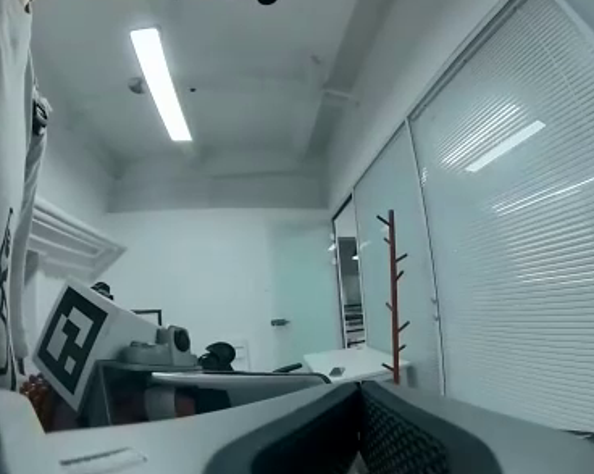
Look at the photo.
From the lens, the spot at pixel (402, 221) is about five feet away.
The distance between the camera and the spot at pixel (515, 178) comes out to two feet.
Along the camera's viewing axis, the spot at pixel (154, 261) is ten feet out.
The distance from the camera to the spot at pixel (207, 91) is eight feet.
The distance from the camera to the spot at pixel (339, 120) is ten feet.
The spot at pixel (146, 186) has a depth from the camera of eleven feet.
